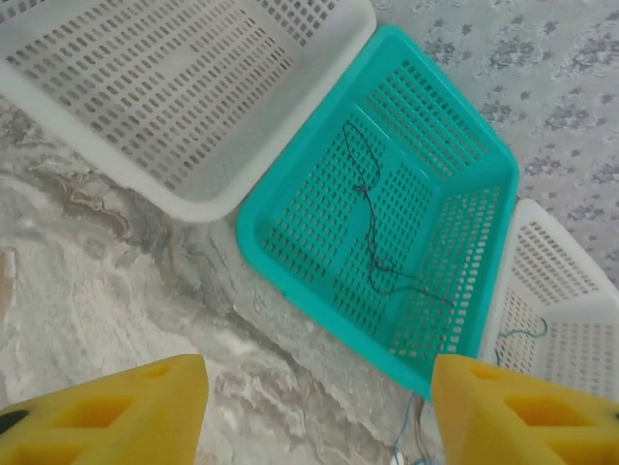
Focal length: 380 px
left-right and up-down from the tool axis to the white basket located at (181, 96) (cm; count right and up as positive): [-14, 3]
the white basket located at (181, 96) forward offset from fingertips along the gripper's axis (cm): 34
